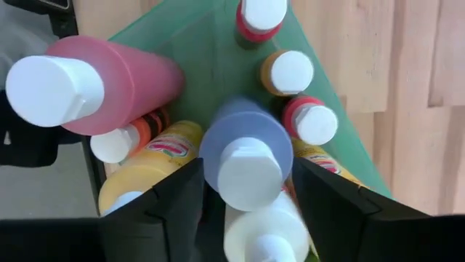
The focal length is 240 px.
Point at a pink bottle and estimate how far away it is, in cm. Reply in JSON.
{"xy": [86, 87], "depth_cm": 9.8}
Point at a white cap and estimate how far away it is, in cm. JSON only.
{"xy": [55, 91], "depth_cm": 9.0}
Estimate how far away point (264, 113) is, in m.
0.125
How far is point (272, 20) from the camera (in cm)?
14.2
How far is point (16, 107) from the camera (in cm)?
9.0
